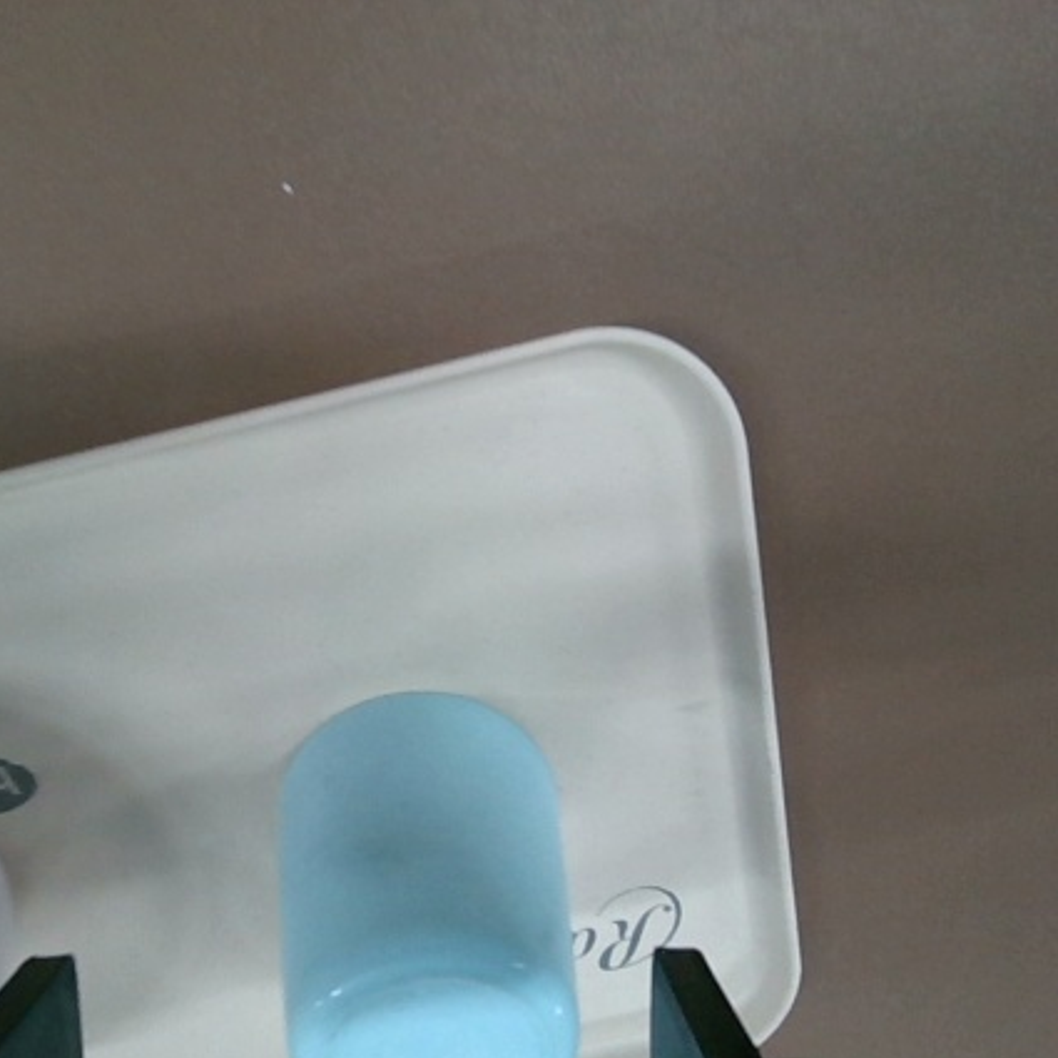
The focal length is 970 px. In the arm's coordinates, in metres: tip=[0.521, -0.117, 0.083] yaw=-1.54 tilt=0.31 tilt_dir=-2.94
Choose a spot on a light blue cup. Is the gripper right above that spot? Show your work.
Light blue cup: pixel (431, 1004)
Where the gripper would land: (370, 876)
Offset right in the image ≈ 0.011 m
Offset up in the image ≈ -0.012 m
Image right, in the arm's axes = (cos(yaw), sin(yaw)) = (cos(-1.54), sin(-1.54)) = (0.031, -1.000)
Image up, in the arm's axes = (-sin(yaw), cos(yaw)) = (1.000, 0.031)
Move = offset right × image right + offset up × image up = 0.011 × (0.031, -1.000) + (-0.012) × (1.000, 0.031) = (-0.012, -0.011) m
New position = tip + move = (0.521, -0.117) + (-0.012, -0.011) = (0.509, -0.128) m
Distance to move = √((-0.012)² + (-0.011)²) = 0.016 m
Lined up (within 0.02 m)? 0.016 < 0.02, so yes
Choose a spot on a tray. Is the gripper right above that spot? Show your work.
Tray: pixel (115, 631)
Where the gripper would land: (370, 876)
Offset right in the image ≈ -0.060 m
Offset up in the image ≈ 0.027 m
Image right, in the arm's axes = (cos(yaw), sin(yaw)) = (cos(-1.54), sin(-1.54)) = (0.031, -1.000)
Image up, in the arm's axes = (-sin(yaw), cos(yaw)) = (1.000, 0.031)
Move = offset right × image right + offset up × image up = -0.060 × (0.031, -1.000) + 0.027 × (1.000, 0.031) = (0.025, 0.061) m
New position = tip + move = (0.521, -0.117) + (0.025, 0.061) = (0.546, -0.056) m
Distance to move = √(0.025² + 0.061²) = 0.066 m
Lined up (within 0.02 m)? 0.066 ≥ 0.02, so no
